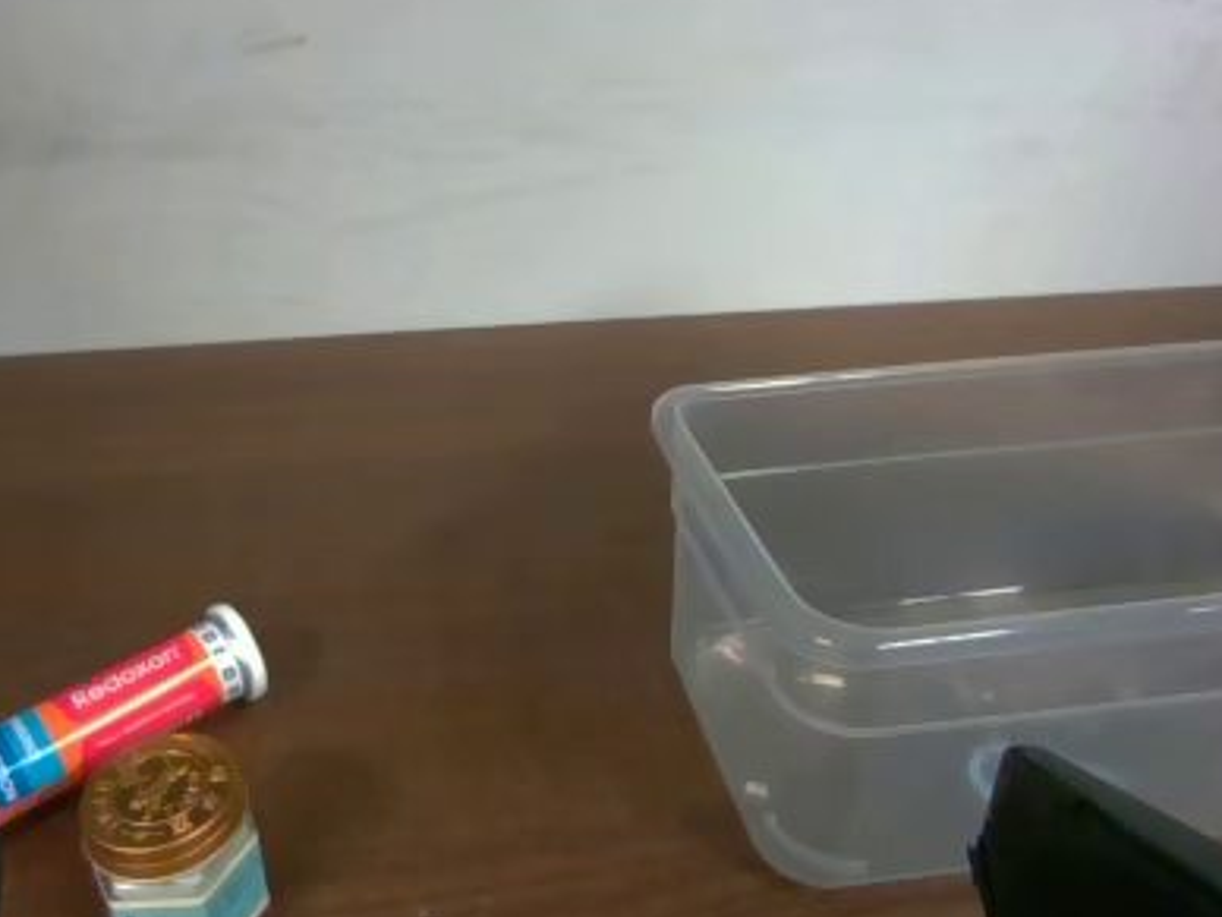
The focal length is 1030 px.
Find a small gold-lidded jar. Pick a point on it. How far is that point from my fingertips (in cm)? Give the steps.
Where the fingertips would meet: at (488, 809), depth ~ 9.5 cm
Small gold-lidded jar: at (168, 833), depth ~ 24.3 cm
Forward = object depth - fingertip depth = 24.3 - 9.5 = 14.8 cm
Right of the fingertips ~ -7.8 cm
Down from the fingertips ~ 5.8 cm
Total distance = sqrt(forward**2 + right**2 + down**2) = sqrt(14.8**2 + (-7.8)**2 + 5.8**2) = 17.7 cm
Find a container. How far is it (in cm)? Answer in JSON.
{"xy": [993, 540], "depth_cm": 37.5}
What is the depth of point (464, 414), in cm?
52.9
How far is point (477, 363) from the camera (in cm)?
58.2
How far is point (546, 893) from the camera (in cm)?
28.3
